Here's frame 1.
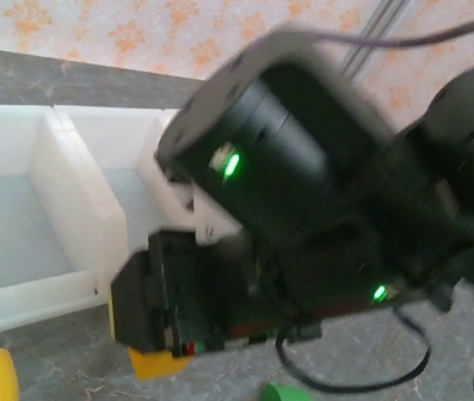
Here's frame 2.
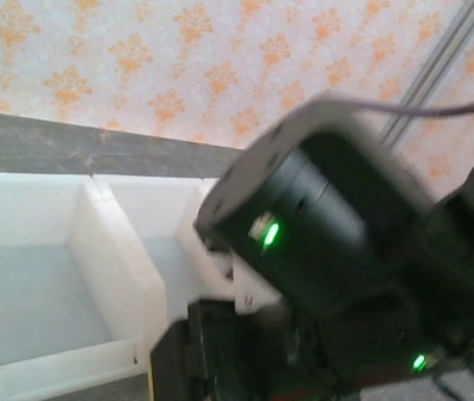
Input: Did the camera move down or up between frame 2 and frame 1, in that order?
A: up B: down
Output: B
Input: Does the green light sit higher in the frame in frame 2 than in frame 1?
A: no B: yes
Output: A
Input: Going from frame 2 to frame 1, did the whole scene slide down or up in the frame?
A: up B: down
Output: A
